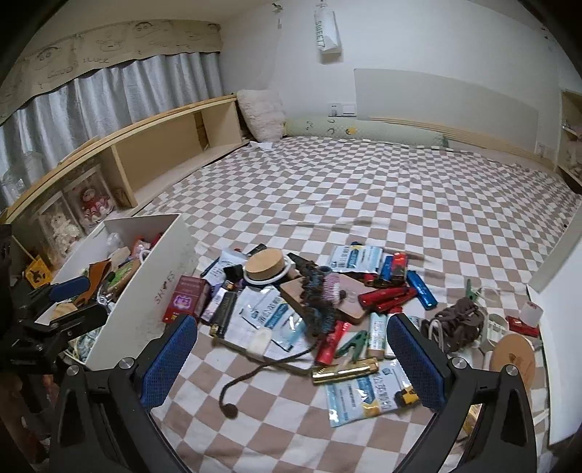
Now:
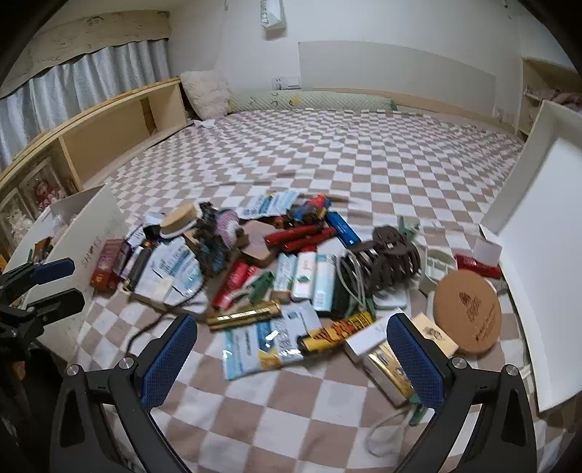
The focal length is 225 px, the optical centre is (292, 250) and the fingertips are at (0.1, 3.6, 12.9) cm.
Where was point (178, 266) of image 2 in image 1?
[274, 318]
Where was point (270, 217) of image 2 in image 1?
[358, 273]
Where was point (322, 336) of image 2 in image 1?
[415, 391]
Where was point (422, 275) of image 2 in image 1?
[483, 337]
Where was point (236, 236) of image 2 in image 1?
[340, 298]
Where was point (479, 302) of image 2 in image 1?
[521, 360]
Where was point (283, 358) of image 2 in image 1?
[382, 408]
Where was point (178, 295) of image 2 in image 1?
[279, 349]
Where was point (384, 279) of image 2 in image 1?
[459, 343]
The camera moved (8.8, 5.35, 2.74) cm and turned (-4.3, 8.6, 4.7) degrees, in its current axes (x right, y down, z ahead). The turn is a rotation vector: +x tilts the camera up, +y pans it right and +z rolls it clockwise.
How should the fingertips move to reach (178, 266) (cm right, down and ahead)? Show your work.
Match in image 1: (274, 318)
Lens distortion: too large to triangulate
Depth by eye ~ 26.3 cm
Right of the camera ~ -14.8 cm
Down from the camera ~ 2.0 cm
From the fingertips = (right, down, depth) - fingertips = (-14.8, 2.0, 26.3) - (0.1, 3.6, 12.9) = (-14.9, -1.6, 13.4) cm
Would closing now pinch that exact spot? no
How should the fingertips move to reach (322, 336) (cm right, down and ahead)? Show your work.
Match in image 1: (415, 391)
Lens distortion: too large to triangulate
Depth by eye ~ 18.1 cm
Right of the camera ~ 2.5 cm
Down from the camera ~ 7.4 cm
From the fingertips = (right, down, depth) - fingertips = (2.5, 7.4, 18.1) - (0.1, 3.6, 12.9) = (2.4, 3.8, 5.2) cm
Would closing now pinch that exact spot? no
